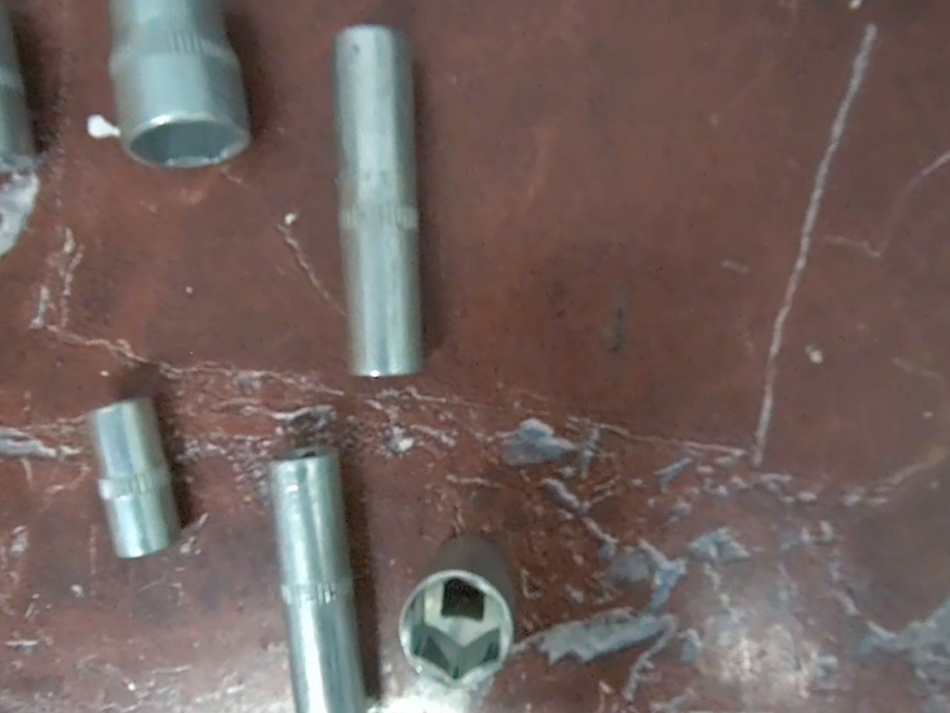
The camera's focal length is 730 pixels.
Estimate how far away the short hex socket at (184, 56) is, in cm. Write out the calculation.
True span: about 1.7 cm
Edges: (109, 67), (231, 50)
Apparent span = sqrt((231 - 109)^2 + (67 - 50)^2) = 123 px
Depth = focal length * true span / apparent span = 730 * 1.7 / 123 = 10.1 cm
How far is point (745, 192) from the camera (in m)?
0.11
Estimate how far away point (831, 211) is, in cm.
11.0
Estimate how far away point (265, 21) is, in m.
0.12
